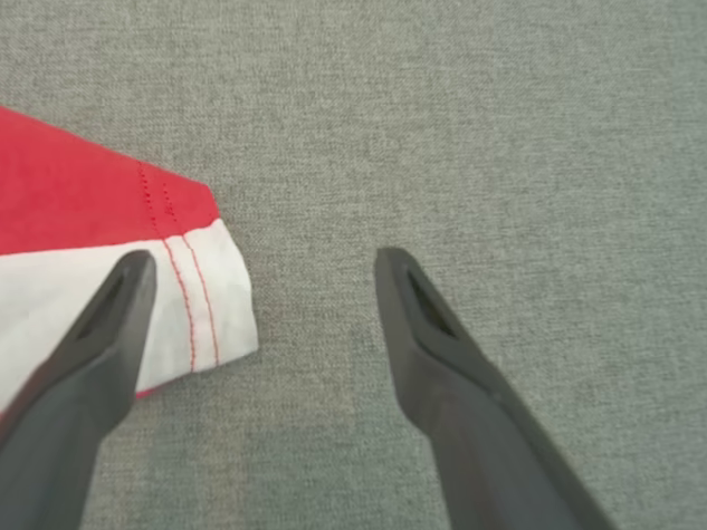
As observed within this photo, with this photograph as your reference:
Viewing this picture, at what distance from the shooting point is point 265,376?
0.154 metres

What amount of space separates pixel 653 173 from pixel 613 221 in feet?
0.080

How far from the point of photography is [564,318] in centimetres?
17.9

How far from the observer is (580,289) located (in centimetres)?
18.3

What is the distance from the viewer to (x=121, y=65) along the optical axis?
161 millimetres

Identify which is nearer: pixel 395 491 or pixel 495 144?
pixel 395 491

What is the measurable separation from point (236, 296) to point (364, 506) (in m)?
0.069

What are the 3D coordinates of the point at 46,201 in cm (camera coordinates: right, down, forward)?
(-7.5, -1.5, 12.4)

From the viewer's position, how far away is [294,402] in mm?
155

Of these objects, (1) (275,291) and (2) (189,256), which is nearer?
(2) (189,256)

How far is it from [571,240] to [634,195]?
0.095 ft

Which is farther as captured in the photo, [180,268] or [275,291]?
[275,291]

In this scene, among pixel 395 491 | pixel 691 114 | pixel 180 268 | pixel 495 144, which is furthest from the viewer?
pixel 691 114

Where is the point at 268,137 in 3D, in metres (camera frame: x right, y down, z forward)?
(-0.026, -0.039, 0.168)

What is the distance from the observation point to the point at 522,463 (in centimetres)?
7.3

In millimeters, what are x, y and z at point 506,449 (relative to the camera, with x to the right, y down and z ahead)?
(18, 22, 75)

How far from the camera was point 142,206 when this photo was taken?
133 mm

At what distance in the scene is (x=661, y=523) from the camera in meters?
0.177

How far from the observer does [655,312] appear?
0.187m

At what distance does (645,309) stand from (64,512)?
17.3 centimetres

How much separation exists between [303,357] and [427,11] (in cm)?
12.6

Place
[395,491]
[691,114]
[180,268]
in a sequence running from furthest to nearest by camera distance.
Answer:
1. [691,114]
2. [395,491]
3. [180,268]

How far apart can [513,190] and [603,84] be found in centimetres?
5.6
